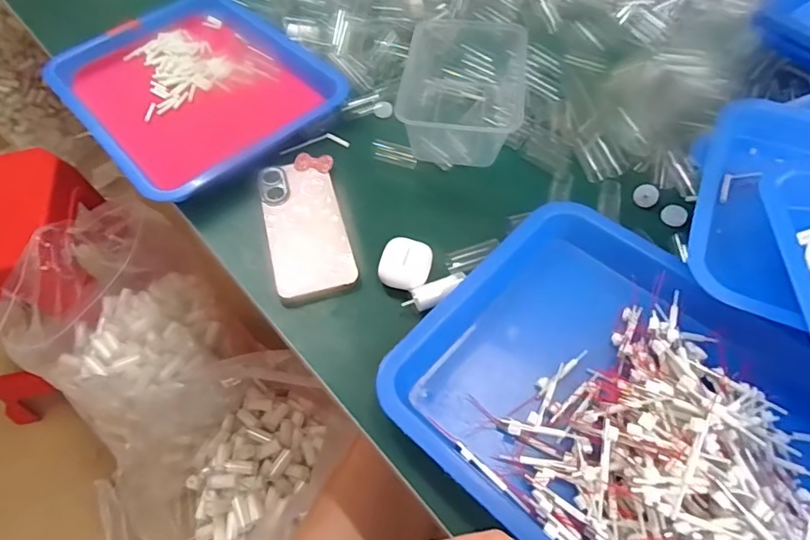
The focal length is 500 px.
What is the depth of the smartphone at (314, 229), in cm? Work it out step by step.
Edge pixels: (297, 155), (331, 296)
Real size across the line of sight: about 14.3 cm
Size in the image = sqrt((331 - 297)^2 + (296 - 155)^2) = 145 px
Depth = focal length * real size / size in the image = 500 * 14.3 / 145 = 49.3 cm
